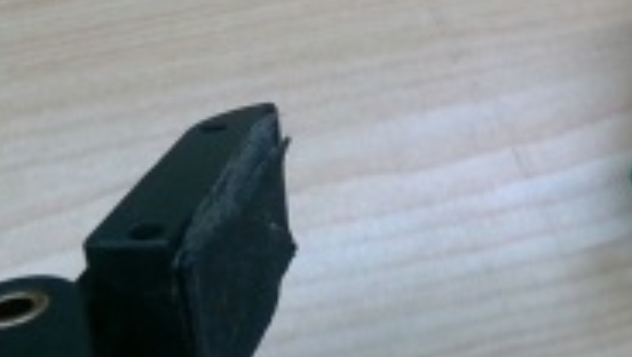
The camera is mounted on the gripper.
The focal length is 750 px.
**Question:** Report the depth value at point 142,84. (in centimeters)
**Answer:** Point 142,84 sits about 22.9 centimeters away.

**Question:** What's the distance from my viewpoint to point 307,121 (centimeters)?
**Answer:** Approximately 22.1 centimeters.

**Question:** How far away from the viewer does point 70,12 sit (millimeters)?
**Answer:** Close to 245 millimeters.

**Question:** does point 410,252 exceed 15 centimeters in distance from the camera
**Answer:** yes

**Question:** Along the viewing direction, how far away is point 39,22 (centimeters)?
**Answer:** Its depth is about 24.3 centimeters.

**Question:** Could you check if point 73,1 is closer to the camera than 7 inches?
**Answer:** no

